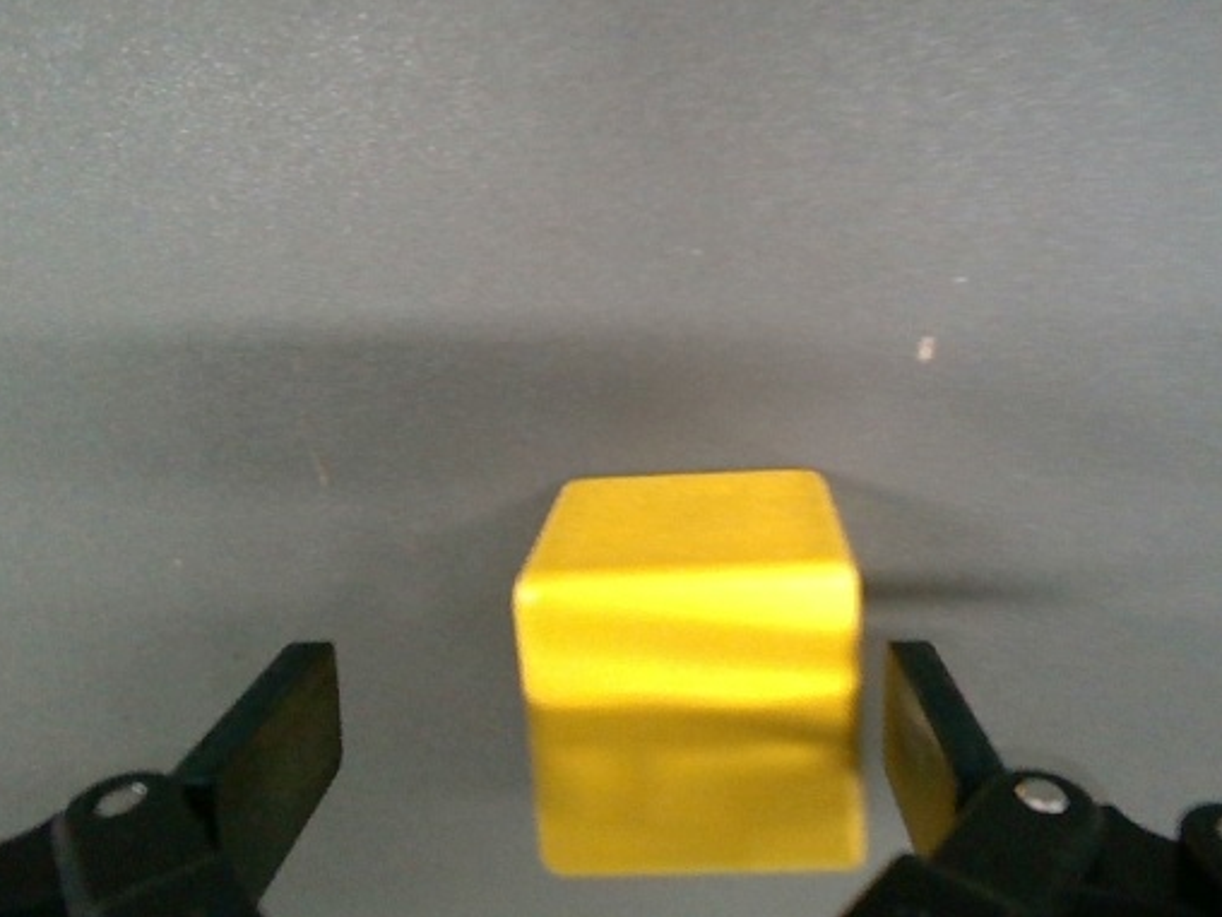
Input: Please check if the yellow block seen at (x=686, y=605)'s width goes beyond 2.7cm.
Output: Yes.
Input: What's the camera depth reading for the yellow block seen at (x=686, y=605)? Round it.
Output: 13cm.
